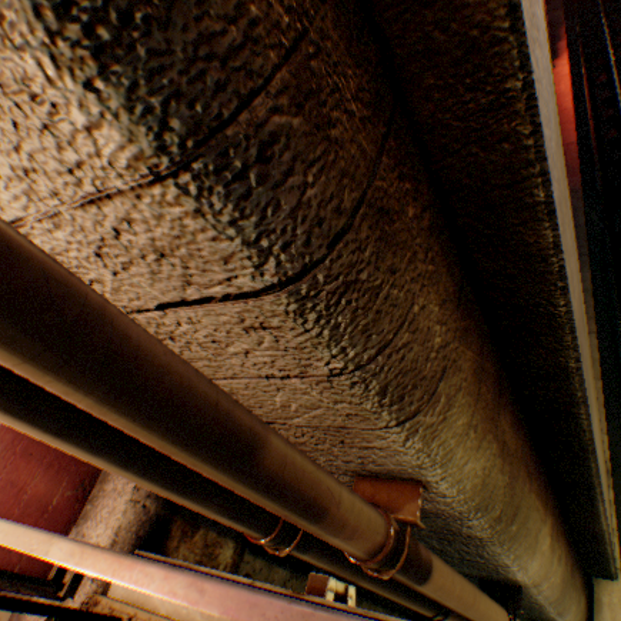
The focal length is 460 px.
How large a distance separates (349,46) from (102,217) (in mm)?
735

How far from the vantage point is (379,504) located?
194 centimetres

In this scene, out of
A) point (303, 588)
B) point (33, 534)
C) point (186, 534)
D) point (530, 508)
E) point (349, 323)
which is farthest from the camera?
point (303, 588)

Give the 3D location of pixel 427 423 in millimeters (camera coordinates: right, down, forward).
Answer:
(444, 422, 1700)

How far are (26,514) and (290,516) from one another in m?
2.15

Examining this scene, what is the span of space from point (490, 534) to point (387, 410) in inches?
64.9

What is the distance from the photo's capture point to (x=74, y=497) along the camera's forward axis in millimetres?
3022

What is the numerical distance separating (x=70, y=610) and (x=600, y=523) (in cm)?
460

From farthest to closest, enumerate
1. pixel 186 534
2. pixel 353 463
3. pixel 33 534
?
pixel 186 534
pixel 353 463
pixel 33 534

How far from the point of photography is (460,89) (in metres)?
1.37

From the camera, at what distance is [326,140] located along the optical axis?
1.04m

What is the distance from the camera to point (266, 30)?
877 mm

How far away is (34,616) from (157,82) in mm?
3174

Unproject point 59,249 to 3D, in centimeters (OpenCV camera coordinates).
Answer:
(-65, -16, 122)

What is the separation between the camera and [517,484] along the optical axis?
8.71 feet

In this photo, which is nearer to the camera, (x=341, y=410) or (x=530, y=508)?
(x=341, y=410)

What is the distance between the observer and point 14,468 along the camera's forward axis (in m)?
2.75

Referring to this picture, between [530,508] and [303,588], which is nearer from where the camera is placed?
[530,508]

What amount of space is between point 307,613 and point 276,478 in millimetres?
407

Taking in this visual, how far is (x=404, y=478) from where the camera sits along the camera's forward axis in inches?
82.6

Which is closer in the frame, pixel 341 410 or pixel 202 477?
pixel 341 410

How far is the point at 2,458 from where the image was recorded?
8.86ft

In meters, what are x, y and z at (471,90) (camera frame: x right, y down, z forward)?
(0.50, -0.67, 1.36)
